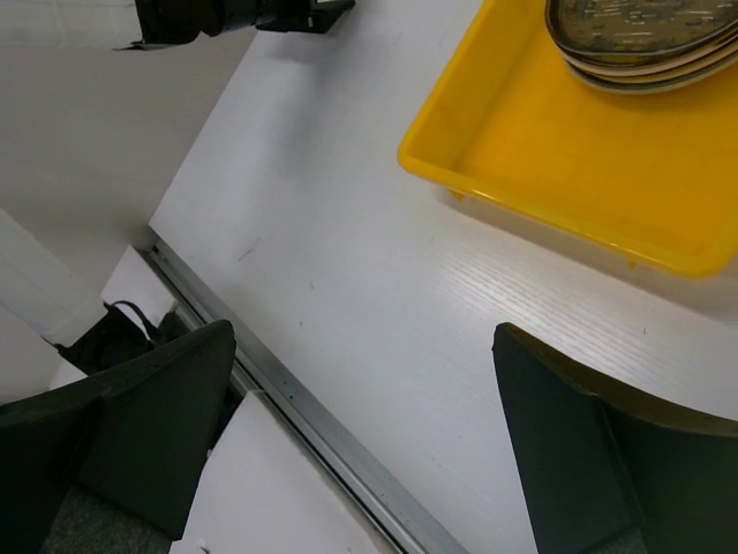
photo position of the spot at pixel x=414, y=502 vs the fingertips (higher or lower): lower
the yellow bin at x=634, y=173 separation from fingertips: 279 mm
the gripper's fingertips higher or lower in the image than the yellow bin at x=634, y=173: lower
